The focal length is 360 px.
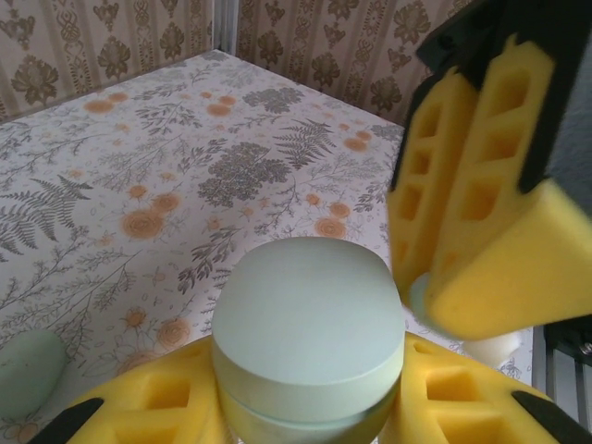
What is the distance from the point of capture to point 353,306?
0.235 ft

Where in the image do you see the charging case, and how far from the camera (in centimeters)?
[309, 338], 6.3 centimeters

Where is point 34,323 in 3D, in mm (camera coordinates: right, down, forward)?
(-225, 86, 303)

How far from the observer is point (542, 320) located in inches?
2.97

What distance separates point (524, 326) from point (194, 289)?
320mm

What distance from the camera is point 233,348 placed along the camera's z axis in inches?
2.46

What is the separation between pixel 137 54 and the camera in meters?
0.665

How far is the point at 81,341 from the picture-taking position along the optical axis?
30.0cm

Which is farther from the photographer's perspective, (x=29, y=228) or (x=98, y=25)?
(x=98, y=25)

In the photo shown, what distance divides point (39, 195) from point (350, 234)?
0.364 metres

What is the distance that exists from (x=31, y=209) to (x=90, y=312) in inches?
6.15

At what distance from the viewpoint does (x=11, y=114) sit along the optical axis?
519 millimetres

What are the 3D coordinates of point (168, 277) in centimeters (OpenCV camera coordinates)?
(-13.0, 5.5, 36.0)

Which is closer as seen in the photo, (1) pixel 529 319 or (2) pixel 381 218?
(1) pixel 529 319

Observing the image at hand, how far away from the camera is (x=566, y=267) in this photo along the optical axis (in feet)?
0.218

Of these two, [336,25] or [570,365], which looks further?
[336,25]

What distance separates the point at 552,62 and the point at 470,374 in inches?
2.36

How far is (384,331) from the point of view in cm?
6.7
